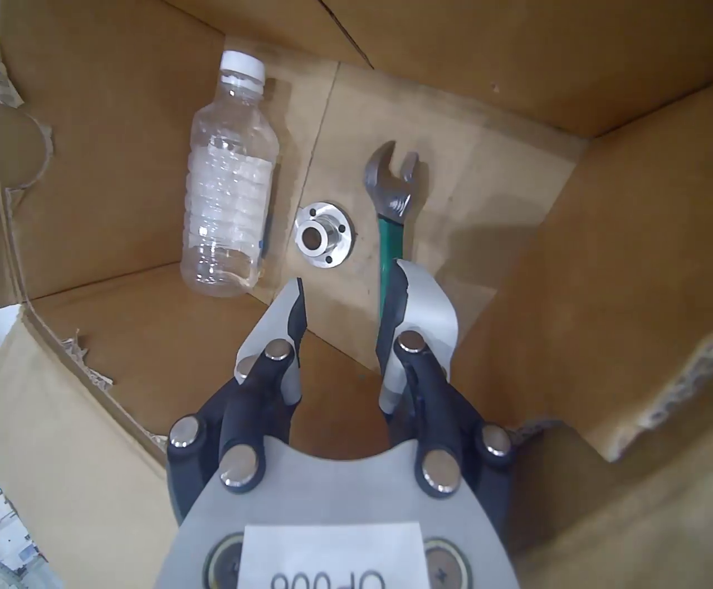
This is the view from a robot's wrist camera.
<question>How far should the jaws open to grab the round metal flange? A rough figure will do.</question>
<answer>~5 cm</answer>
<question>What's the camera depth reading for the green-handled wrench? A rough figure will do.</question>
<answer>~18 cm</answer>
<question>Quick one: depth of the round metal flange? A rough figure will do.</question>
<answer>~21 cm</answer>
